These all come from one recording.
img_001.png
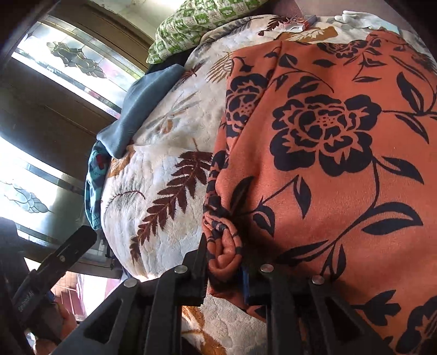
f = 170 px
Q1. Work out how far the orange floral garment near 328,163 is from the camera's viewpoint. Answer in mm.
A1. 79

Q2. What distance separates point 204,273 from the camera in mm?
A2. 79

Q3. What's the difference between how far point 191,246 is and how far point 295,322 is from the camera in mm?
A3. 123

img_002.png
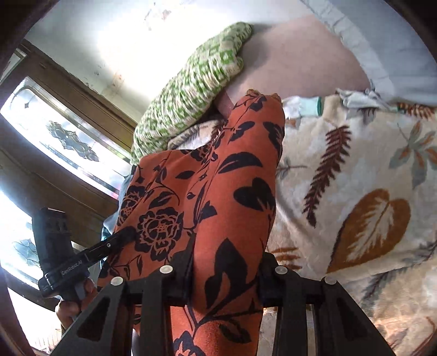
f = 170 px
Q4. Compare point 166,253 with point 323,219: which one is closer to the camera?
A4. point 166,253

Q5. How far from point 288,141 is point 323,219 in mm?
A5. 200

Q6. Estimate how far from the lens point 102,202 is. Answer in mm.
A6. 968

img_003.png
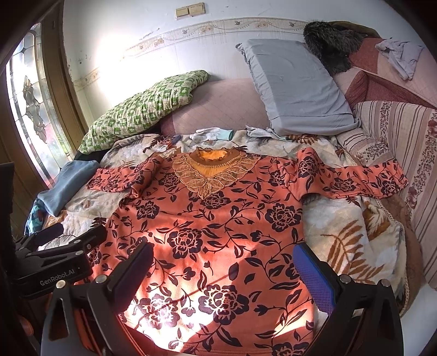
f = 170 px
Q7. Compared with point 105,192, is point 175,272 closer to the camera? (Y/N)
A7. Y.

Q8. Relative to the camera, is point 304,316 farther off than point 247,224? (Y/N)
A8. N.

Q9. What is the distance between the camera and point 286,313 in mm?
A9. 201

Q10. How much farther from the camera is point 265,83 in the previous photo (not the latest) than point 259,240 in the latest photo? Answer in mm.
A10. 95

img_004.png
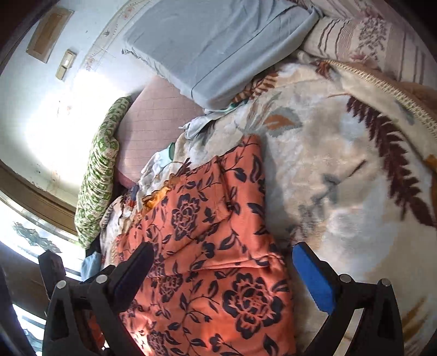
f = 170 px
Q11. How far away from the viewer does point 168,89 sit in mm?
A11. 404

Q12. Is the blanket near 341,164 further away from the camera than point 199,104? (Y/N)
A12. N.

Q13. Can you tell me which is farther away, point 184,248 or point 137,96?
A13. point 137,96

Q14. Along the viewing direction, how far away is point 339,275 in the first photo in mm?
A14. 63

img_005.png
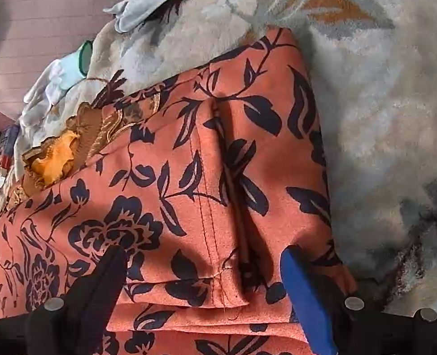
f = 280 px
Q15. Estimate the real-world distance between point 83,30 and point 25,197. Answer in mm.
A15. 253

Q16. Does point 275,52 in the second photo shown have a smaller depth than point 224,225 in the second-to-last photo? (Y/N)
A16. N.

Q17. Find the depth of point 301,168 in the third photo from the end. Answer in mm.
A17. 385

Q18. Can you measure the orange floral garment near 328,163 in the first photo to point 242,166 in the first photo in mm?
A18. 56

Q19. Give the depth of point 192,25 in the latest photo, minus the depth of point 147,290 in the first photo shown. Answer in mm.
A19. 180

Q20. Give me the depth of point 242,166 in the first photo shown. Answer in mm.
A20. 112

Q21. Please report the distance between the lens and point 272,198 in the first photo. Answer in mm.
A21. 97

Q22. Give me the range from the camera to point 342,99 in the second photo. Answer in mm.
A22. 284

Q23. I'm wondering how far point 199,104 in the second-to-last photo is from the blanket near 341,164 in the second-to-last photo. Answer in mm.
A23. 289

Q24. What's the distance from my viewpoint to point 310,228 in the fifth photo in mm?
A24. 120

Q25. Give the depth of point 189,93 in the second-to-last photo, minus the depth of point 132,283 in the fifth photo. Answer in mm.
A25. 135

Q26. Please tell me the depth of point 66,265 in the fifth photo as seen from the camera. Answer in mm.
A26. 193

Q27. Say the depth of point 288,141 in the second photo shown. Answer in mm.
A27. 359

